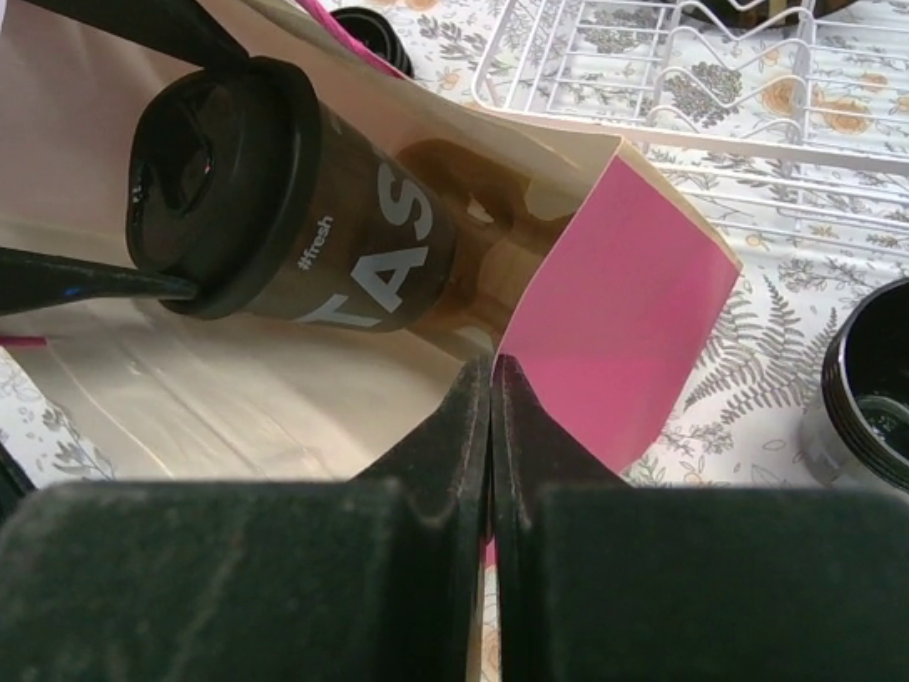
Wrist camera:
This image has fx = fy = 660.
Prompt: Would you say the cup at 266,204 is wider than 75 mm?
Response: yes

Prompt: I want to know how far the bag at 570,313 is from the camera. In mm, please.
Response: 156

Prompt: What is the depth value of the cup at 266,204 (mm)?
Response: 193

